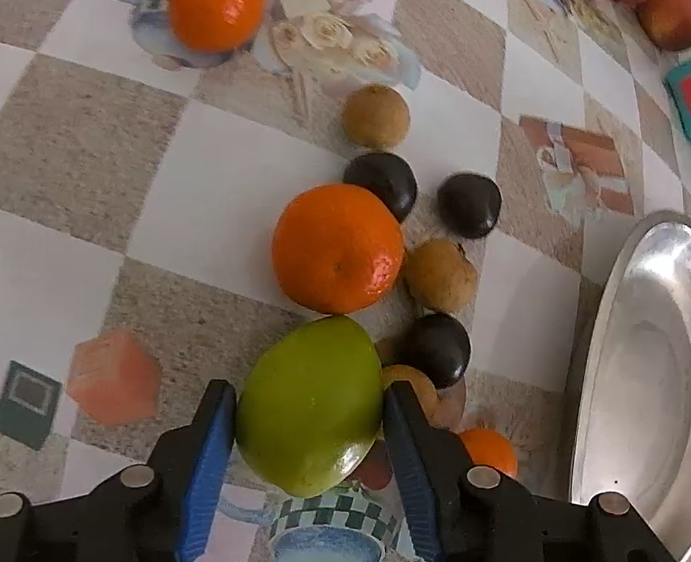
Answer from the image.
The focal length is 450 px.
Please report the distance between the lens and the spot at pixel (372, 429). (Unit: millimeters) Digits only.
121
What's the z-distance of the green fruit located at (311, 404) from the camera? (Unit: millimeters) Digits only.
113
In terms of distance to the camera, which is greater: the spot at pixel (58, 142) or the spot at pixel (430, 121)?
spot at pixel (430, 121)
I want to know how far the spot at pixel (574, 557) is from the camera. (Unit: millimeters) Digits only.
69
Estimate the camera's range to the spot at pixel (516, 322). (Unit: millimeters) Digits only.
189
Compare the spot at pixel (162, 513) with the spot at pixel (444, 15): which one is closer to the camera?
spot at pixel (162, 513)
